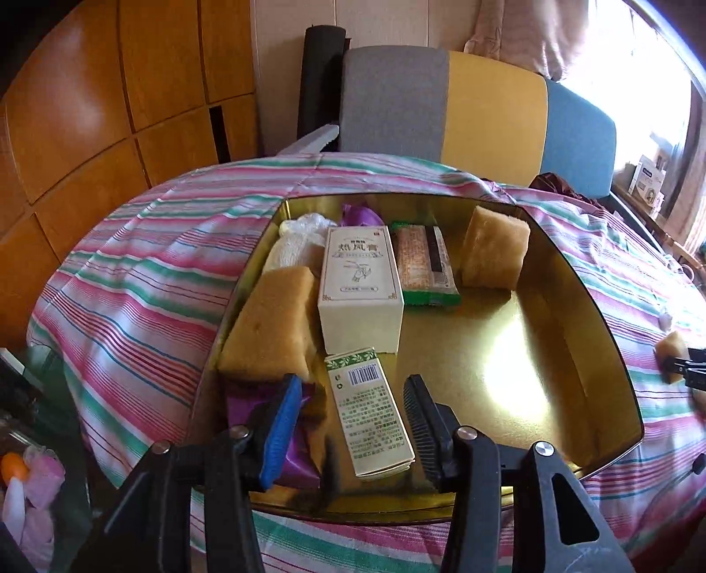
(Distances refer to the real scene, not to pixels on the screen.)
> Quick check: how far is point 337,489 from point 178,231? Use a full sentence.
As the crow flies, point 337,489 to point 178,231 is 15.2in.
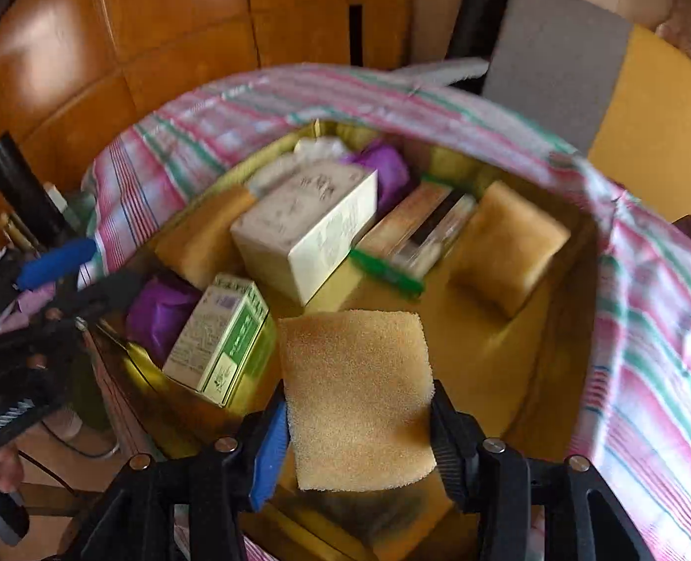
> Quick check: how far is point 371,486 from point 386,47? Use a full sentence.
As the crow flies, point 371,486 to point 386,47 is 52.2in.
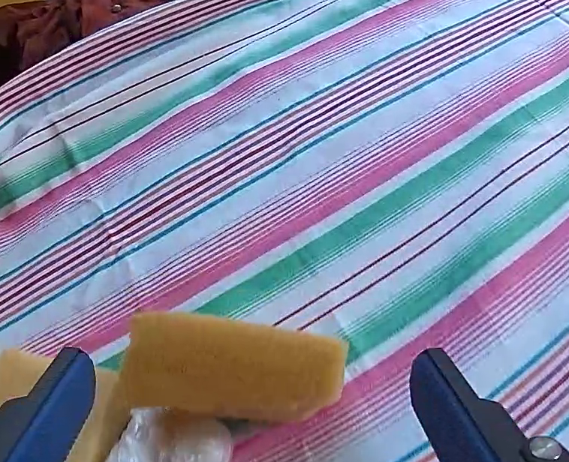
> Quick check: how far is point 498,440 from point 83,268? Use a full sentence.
As the crow flies, point 498,440 to point 83,268 is 8.2in.
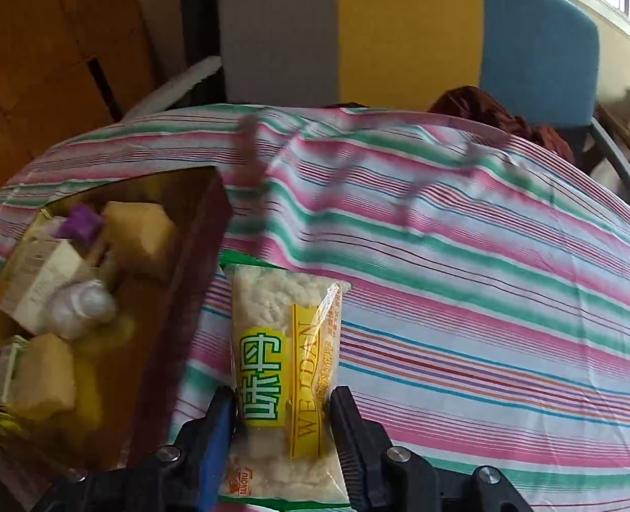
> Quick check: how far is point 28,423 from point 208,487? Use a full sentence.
As the crow flies, point 28,423 to point 208,487 is 10.5in.
